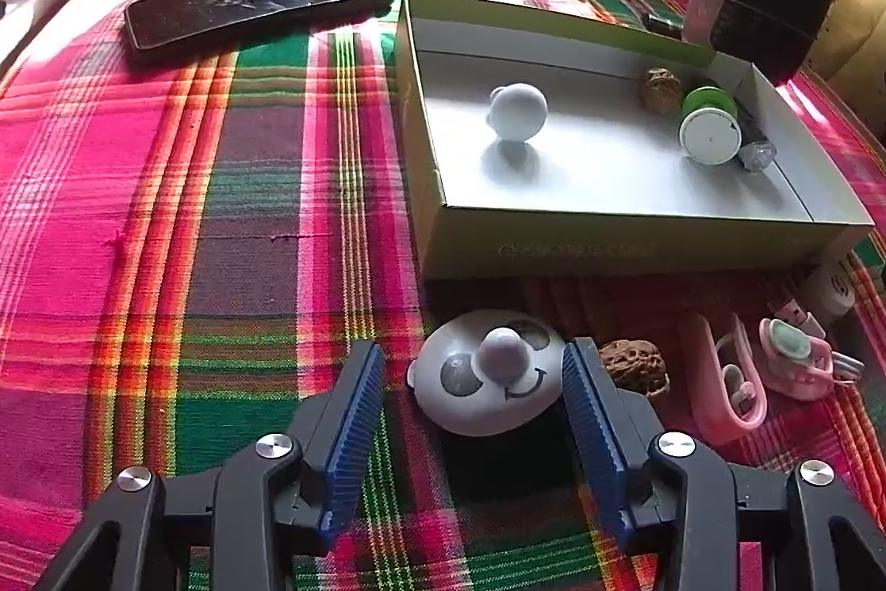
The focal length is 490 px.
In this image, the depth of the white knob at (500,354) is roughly 12.2 centimetres.
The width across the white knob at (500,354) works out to 1.4 centimetres.
